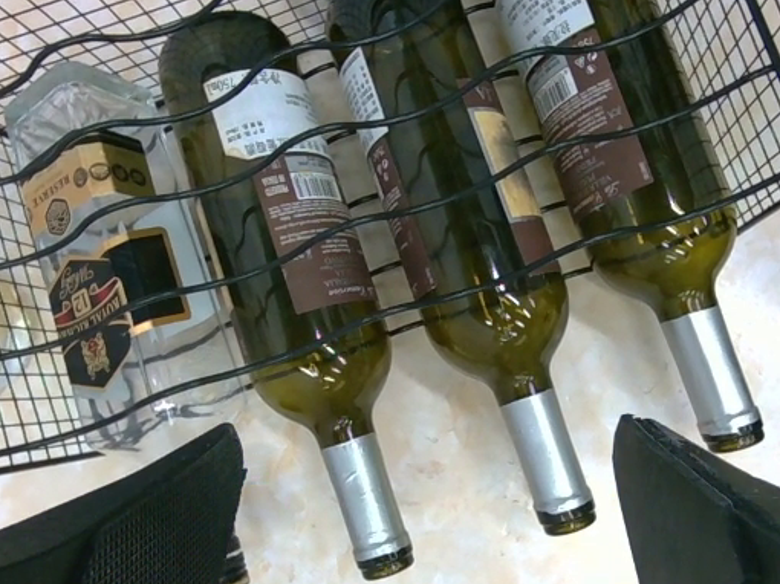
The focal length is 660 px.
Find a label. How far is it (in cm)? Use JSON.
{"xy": [103, 167], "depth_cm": 32.5}
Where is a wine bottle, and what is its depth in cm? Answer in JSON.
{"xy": [494, 330], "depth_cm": 31.5}
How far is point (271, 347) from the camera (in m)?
0.318
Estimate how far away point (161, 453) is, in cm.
39.7
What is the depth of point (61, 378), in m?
0.402
